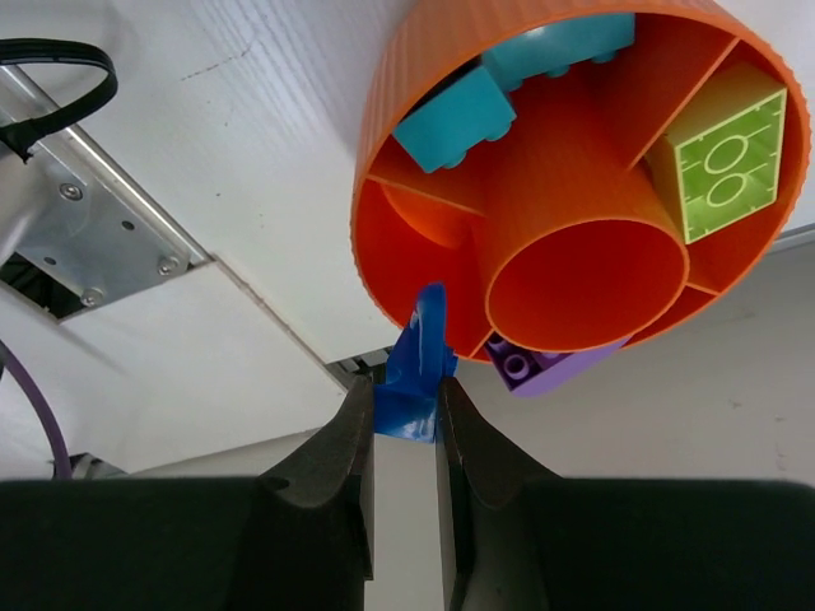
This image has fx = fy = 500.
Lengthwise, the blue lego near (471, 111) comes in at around 3.1 centimetres.
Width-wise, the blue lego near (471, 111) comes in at 1.8 centimetres.
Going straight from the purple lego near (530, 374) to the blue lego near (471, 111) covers 10.7 centimetres.
